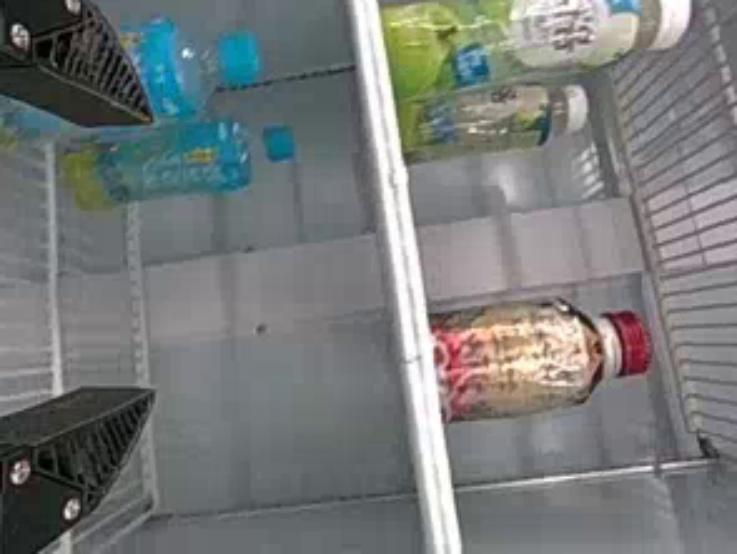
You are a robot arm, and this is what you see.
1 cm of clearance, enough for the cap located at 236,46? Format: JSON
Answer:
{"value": false}
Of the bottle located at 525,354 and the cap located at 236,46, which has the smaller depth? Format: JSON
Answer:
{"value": "bottle"}
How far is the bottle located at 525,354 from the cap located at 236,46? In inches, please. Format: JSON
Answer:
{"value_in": 10.1}
